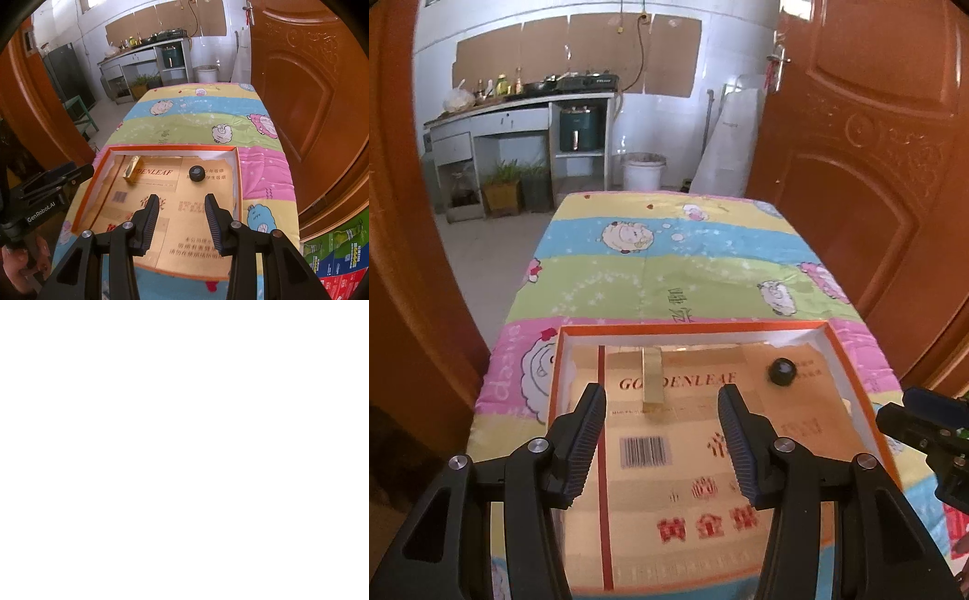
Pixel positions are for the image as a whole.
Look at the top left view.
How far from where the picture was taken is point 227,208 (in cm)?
21.3

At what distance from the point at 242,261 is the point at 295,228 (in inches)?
8.41

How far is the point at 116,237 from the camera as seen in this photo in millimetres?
64

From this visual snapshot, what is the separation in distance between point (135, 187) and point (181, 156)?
11.6 cm

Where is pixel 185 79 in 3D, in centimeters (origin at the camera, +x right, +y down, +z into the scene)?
(2.2, -109.2, 167.2)

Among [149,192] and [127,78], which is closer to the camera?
[149,192]

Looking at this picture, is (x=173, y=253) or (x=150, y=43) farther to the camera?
(x=150, y=43)

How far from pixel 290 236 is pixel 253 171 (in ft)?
0.471

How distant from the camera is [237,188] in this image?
220 mm

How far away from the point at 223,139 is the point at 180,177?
139 millimetres

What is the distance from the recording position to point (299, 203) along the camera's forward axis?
1.616 feet

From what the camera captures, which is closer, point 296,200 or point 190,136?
point 190,136

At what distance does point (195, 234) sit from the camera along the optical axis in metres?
0.194

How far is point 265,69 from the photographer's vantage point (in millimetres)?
583

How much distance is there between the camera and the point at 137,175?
29.0cm

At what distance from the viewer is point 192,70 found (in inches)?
60.73

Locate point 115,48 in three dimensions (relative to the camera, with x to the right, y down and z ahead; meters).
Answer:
(-0.933, -1.557, 1.315)
